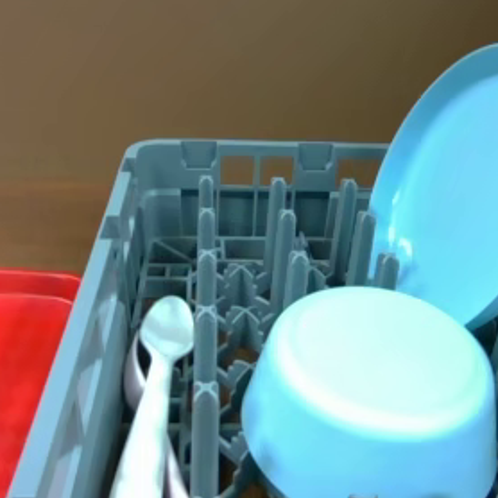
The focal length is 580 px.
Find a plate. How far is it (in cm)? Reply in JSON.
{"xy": [477, 176], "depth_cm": 36.9}
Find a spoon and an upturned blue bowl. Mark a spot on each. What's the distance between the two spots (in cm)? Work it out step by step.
Spoon: pixel (154, 389), depth ≈ 29.8 cm
Upturned blue bowl: pixel (373, 380), depth ≈ 24.0 cm
Difference in the image plane ≈ 10.2 cm
Depth difference = 29.8 - 24.0 = 5.8 cm
Total distance = √(difference in the image plane² + depth difference²) = √(10.2² + 5.8²) = 11.7 cm
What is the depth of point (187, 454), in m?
0.298
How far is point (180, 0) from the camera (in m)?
0.557
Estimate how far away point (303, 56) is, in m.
0.582
